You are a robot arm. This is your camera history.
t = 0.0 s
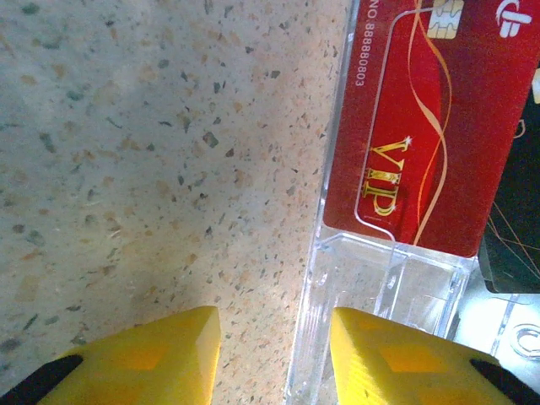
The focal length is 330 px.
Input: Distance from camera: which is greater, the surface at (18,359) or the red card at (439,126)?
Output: the red card at (439,126)
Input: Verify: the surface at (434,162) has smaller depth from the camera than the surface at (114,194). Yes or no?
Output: no
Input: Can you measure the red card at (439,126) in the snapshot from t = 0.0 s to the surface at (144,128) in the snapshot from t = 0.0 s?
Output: about 3.0 in
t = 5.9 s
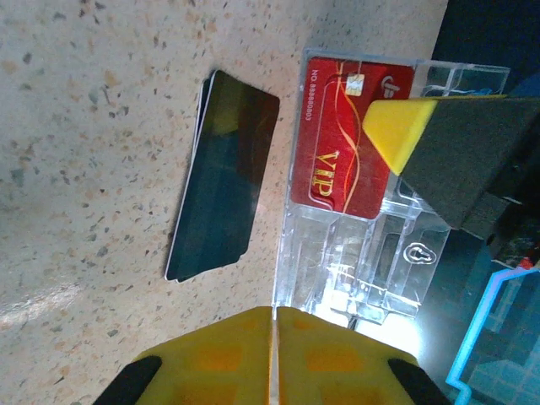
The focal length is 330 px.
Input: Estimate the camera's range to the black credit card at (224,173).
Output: about 5.7 in
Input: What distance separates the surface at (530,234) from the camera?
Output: about 5.1 in
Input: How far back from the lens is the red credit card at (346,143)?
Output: about 6.9 in
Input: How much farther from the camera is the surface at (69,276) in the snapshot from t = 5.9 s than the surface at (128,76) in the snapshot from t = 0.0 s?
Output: 1.3 in
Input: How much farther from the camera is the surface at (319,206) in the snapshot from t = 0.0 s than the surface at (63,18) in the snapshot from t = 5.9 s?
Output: 2.1 in
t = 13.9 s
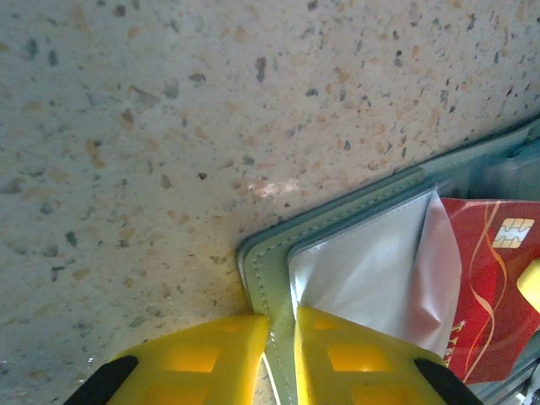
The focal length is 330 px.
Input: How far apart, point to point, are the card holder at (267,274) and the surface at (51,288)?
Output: about 1.7 in
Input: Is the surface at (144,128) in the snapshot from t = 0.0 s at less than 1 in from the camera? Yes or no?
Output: no
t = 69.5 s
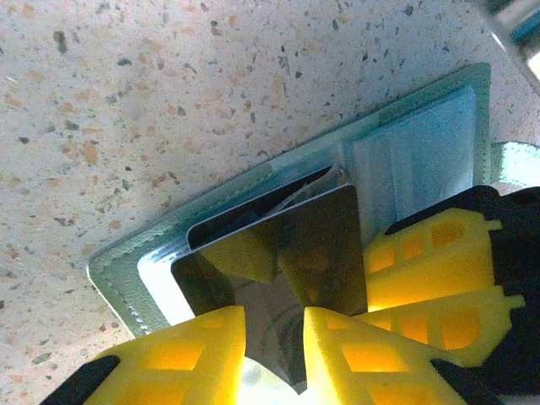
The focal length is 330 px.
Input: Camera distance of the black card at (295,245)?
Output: about 3.6 in
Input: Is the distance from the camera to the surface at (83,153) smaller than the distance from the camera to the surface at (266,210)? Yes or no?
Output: yes
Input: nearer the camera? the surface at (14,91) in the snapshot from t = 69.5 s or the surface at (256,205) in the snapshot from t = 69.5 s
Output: the surface at (14,91) in the snapshot from t = 69.5 s
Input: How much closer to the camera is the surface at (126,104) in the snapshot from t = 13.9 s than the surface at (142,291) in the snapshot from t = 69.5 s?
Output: 1.7 in
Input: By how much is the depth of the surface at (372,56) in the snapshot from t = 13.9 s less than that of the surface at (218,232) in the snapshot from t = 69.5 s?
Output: 1.0 in
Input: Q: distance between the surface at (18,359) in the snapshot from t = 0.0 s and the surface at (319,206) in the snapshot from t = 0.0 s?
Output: about 4.0 in
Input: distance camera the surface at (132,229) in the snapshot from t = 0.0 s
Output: about 2.9 in
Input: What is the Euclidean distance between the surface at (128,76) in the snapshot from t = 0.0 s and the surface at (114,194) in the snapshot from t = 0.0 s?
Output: about 0.9 in
